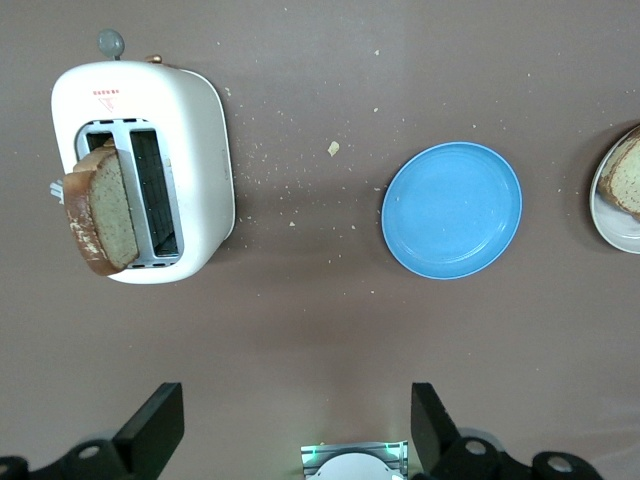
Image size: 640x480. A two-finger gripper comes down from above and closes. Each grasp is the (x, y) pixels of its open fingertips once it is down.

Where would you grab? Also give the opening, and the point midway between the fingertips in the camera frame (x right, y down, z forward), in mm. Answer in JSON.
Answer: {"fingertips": [[430, 141], [436, 170]], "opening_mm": 41, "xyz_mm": [152, -122, 532]}

